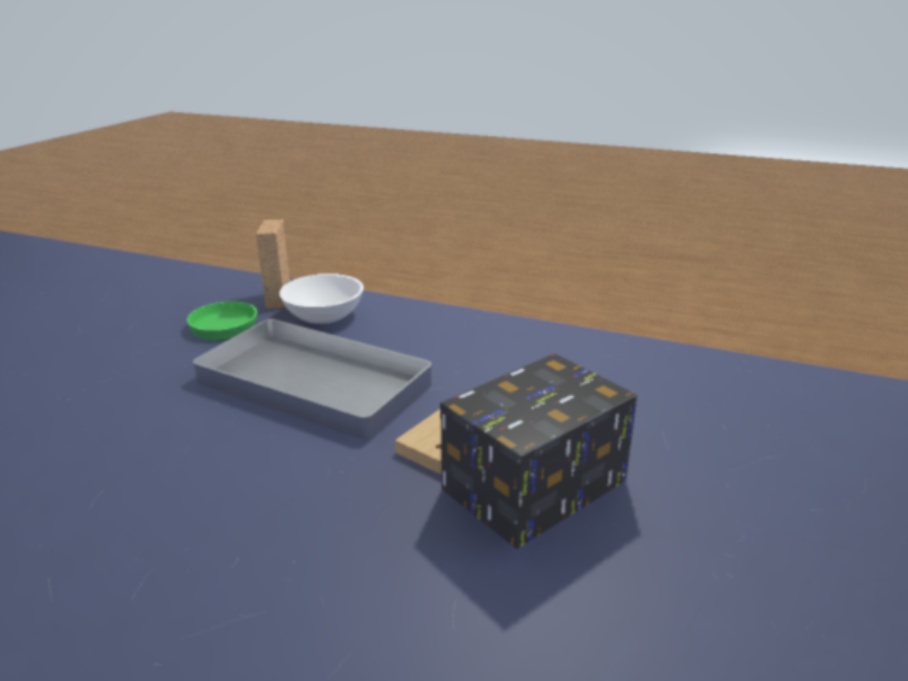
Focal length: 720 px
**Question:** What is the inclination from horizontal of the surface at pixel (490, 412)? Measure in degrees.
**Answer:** 0

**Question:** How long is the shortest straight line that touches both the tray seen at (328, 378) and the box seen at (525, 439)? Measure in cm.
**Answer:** 10

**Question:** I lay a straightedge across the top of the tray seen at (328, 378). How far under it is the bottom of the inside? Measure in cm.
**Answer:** 2

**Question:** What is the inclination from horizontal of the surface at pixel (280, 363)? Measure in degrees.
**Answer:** 0

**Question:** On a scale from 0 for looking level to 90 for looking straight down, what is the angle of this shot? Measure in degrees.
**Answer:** 27

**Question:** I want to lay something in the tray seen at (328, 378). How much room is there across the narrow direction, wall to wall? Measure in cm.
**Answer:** 11

